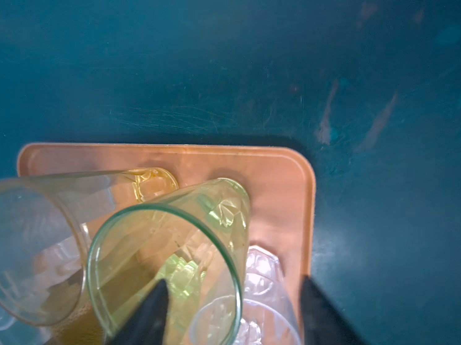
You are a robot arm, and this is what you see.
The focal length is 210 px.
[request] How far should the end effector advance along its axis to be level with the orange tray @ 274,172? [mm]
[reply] 133 mm
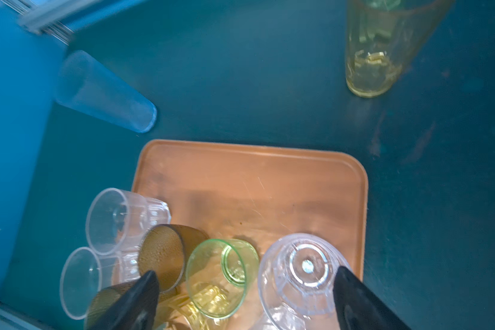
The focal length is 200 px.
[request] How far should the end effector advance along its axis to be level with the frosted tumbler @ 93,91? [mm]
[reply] 251 mm
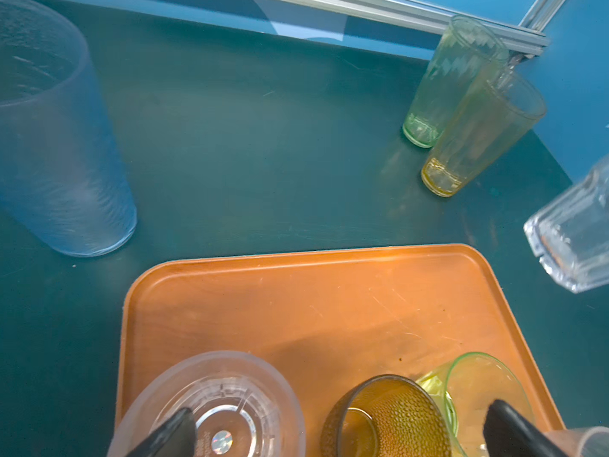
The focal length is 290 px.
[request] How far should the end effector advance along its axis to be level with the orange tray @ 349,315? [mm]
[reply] 159 mm
